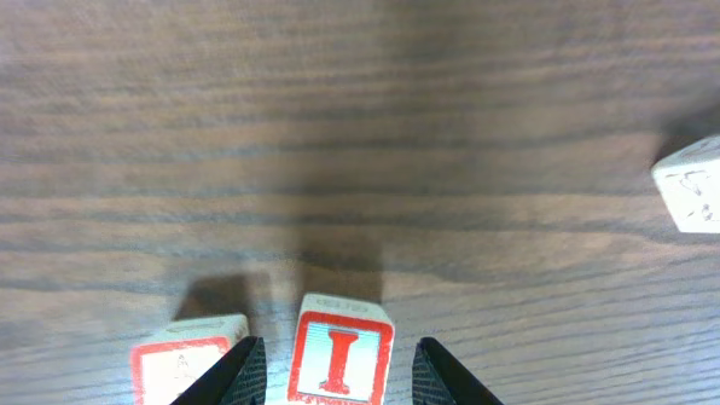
Does a tool sliding straight from the cube @ (686, 174) to the block @ (346, 330) move toward the image's left edge? yes
If I drag the block @ (346, 330) straight away from the cube @ (686, 174), which way does it move in the image, left or right? left
With pixel rows counted downward from the top edge, which has the larger row number, the cube @ (686, 174) or the block @ (346, 330)? the block
